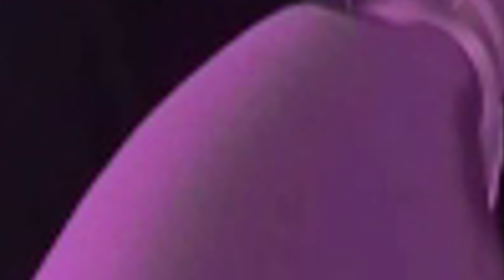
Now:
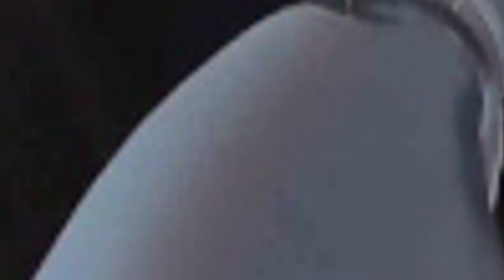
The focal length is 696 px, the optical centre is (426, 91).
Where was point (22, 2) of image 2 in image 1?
out of view
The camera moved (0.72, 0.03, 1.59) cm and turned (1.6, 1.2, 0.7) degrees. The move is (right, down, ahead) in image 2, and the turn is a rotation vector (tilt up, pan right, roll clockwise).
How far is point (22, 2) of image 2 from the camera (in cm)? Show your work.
Same point in image 1: out of view, so can't triangulate
Depth by eye ≈ 78.9 cm
